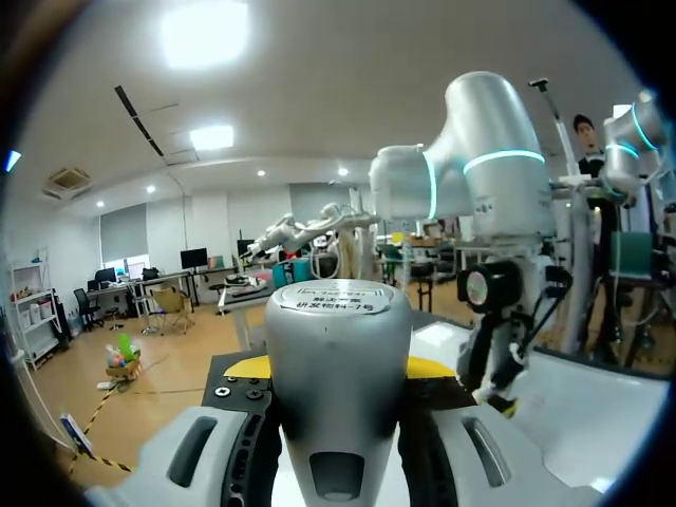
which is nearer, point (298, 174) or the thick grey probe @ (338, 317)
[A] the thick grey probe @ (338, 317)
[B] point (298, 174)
A
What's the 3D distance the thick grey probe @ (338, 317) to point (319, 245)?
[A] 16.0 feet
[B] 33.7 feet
A
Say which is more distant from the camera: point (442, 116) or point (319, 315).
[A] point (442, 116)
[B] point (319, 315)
A
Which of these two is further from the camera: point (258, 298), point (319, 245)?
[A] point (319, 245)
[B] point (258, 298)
A
